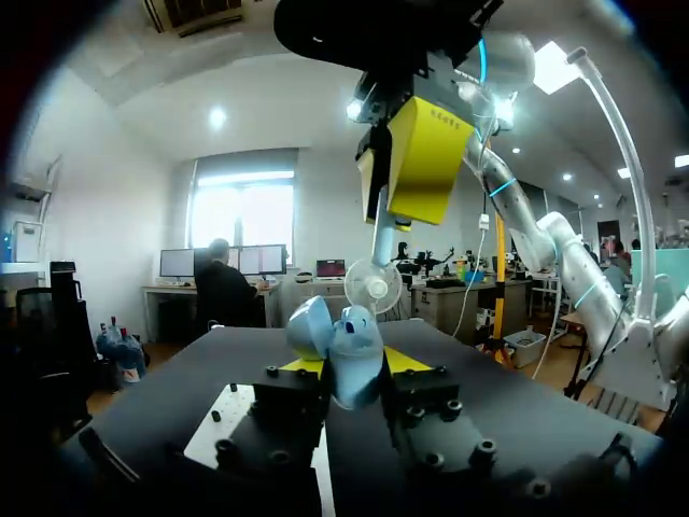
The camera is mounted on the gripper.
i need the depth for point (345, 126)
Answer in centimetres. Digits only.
232.7
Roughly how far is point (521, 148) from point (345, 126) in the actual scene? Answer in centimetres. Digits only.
257.2
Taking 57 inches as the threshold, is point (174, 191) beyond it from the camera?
Yes
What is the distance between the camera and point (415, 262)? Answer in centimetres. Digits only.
183.0
